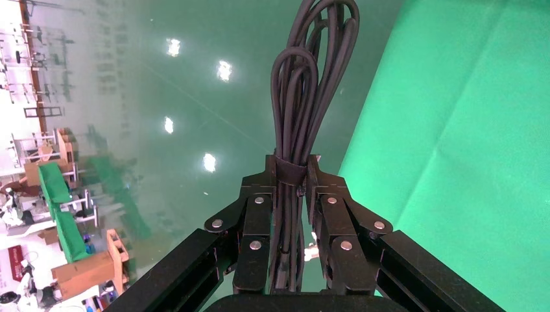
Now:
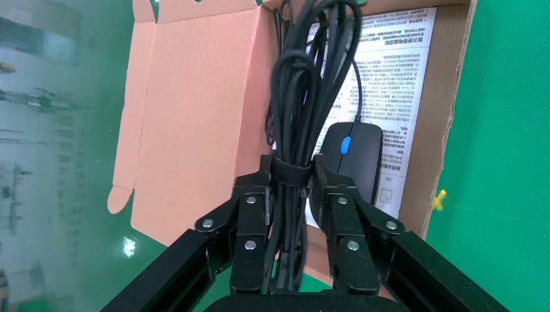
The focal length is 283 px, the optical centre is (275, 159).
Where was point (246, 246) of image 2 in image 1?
on the gripper
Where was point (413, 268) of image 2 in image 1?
on the gripper
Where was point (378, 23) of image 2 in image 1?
out of view
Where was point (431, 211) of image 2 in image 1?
out of view
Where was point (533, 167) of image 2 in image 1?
out of view
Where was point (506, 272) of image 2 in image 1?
out of view
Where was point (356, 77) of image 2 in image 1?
out of view
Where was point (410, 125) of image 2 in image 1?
out of view
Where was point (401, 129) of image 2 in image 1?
out of view
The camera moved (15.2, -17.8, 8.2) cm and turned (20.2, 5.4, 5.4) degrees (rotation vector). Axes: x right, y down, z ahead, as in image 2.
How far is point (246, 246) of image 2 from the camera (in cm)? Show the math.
Match in image 1: it moves with the camera, so can't triangulate
Estimated depth ≈ 9.4 cm
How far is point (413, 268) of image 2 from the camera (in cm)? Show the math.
Match in image 1: it moves with the camera, so can't triangulate
Estimated depth ≈ 9.2 cm
